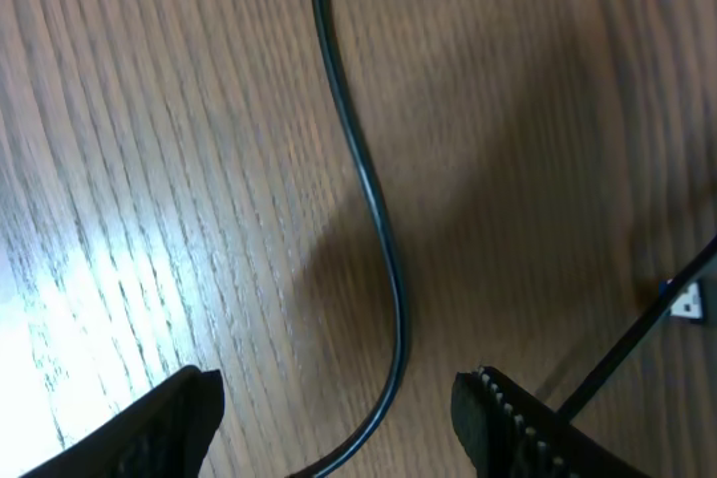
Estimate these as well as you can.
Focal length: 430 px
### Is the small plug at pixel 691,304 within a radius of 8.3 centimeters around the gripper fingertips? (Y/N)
N.

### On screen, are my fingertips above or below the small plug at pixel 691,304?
Below.

